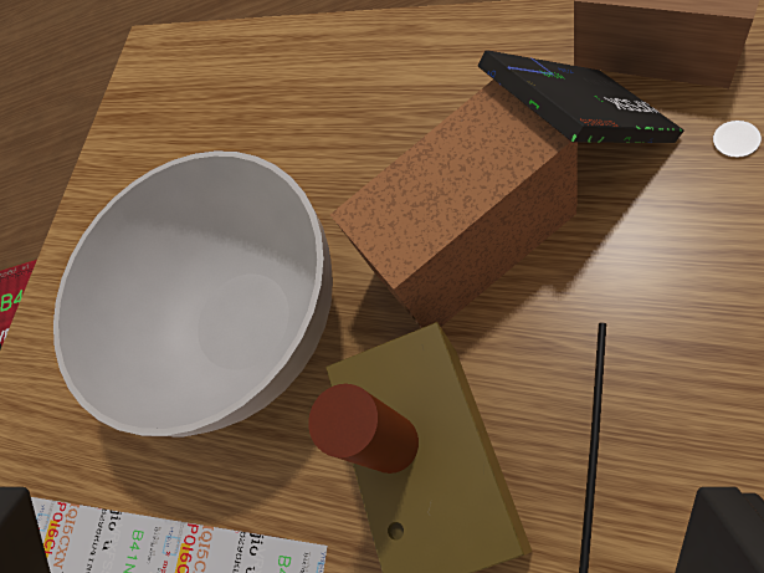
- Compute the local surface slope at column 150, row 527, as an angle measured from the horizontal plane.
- 0°.
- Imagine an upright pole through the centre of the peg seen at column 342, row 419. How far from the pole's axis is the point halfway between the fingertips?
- 5.1 cm.
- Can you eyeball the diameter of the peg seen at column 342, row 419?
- 2.4 cm.
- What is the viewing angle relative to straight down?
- 27°.
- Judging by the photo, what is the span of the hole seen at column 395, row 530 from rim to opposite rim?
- 0.7 cm.
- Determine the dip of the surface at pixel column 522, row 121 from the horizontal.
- 0°.
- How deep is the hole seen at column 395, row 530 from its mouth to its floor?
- 0.4 cm.
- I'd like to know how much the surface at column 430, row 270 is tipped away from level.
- 90°.
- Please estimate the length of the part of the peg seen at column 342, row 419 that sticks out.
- 5.7 cm.
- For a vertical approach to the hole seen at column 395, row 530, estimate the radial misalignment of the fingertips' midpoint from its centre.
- 3.6 cm.
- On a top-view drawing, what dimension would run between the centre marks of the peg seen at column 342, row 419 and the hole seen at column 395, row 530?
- 3.3 cm.
